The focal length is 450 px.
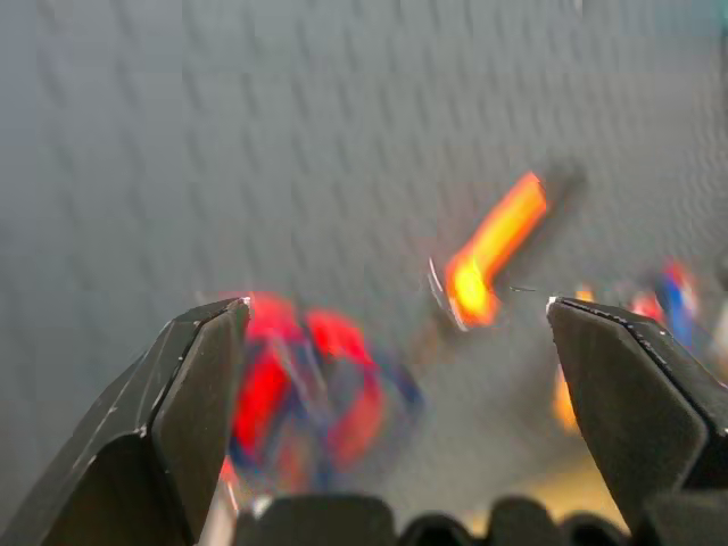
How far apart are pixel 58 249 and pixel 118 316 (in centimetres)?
4.7

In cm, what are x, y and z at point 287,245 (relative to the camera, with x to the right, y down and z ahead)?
(-4.7, -1.9, 27.7)

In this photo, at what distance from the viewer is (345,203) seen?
0.935 feet

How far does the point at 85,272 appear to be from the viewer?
9.17 inches

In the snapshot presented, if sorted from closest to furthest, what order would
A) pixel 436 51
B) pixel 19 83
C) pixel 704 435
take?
1. pixel 704 435
2. pixel 19 83
3. pixel 436 51

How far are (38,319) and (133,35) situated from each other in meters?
0.15

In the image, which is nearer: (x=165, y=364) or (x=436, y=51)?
(x=165, y=364)

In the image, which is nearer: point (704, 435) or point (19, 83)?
point (704, 435)

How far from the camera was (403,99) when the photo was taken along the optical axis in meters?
0.28

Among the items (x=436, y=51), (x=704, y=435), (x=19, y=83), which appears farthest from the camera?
(x=436, y=51)

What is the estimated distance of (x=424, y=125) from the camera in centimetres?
29.4

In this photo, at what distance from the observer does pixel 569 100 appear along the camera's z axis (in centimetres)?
34.9

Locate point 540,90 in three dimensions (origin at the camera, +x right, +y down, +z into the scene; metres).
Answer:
(0.131, -0.138, 0.332)

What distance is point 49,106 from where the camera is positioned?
20.1 centimetres

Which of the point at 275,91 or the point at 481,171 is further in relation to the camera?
the point at 481,171

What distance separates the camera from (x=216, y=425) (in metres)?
0.08

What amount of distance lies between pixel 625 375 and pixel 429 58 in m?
0.25

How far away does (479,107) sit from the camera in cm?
31.0

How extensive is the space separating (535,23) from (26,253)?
0.34 m

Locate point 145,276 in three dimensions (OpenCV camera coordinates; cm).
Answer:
(-12.1, 0.1, 24.7)

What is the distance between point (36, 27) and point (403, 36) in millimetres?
184

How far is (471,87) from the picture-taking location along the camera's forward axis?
0.30 meters

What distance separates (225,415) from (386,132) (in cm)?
23.1
